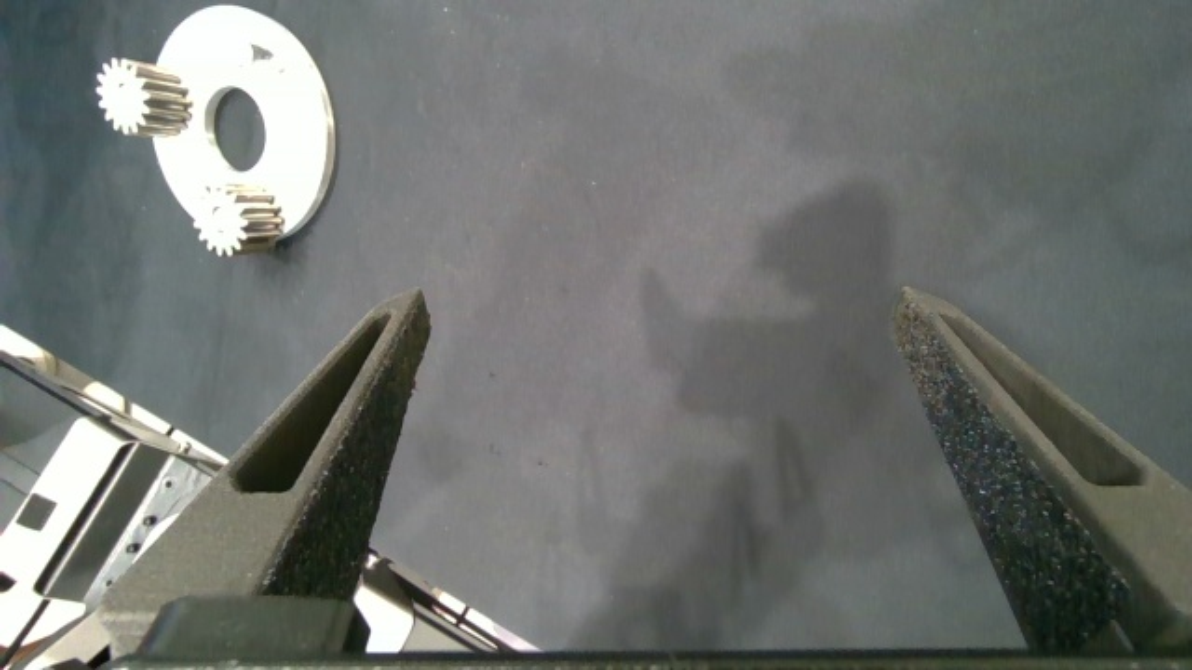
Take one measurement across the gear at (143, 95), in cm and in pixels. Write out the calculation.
True size ≈ 4.1 cm
Opposite edges: (143, 64), (143, 136)
Apparent size = 136 − 64 = 72 px
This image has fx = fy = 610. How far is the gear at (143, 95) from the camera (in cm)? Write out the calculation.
Distance from the camera = focal length × true size ÷ apparent size = 610 × 4.1 ÷ 72 = 34.7 cm
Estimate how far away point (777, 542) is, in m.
0.316
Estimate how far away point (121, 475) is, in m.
0.533
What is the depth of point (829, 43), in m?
0.264
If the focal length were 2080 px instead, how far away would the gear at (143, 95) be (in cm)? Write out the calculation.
Distance from the camera = focal length × true size ÷ apparent size = 2080 × 4.1 ÷ 72 = 118.4 cm
